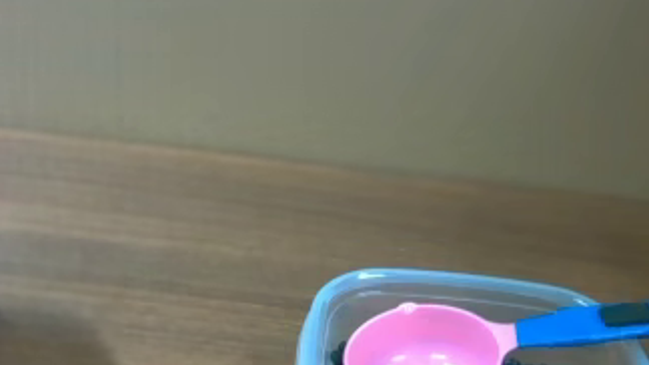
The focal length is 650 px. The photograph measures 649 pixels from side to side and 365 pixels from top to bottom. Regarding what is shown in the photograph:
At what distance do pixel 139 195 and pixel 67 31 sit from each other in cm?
17.7

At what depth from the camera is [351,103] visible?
0.61 m

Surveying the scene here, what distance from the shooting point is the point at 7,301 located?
405 mm

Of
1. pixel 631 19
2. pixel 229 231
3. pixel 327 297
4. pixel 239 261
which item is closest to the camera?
pixel 327 297

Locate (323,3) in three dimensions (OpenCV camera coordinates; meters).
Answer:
(0.000, -0.156, 0.576)

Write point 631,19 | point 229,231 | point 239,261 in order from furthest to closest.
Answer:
point 631,19, point 229,231, point 239,261

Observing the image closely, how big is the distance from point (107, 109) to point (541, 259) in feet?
1.38

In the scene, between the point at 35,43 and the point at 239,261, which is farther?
the point at 35,43

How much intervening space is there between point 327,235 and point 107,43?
0.28 m

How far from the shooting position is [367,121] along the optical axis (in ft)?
2.03

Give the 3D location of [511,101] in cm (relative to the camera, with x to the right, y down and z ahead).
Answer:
(17.5, -7.6, 59.9)

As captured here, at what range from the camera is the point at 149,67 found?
61.3 centimetres

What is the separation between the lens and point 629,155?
2.009 feet

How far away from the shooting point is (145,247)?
18.65 inches

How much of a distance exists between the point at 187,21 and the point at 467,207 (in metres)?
0.30

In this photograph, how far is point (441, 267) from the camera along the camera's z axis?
48.2 cm

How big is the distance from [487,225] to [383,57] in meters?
0.18

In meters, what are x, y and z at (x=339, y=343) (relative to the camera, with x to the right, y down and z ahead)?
(0.008, 0.078, 0.310)

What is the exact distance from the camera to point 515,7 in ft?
1.85

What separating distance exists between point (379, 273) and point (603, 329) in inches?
4.39

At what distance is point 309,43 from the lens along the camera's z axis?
59.1 cm

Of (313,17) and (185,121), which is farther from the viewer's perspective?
(185,121)

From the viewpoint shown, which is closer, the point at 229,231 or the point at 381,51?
the point at 229,231
